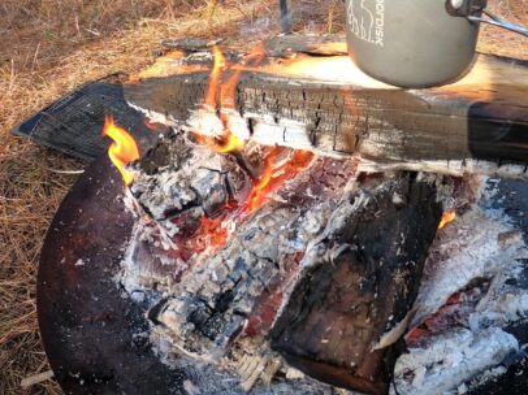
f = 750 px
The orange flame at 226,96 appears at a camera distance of 603mm.
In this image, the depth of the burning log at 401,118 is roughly 571mm.
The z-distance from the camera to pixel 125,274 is 645mm.
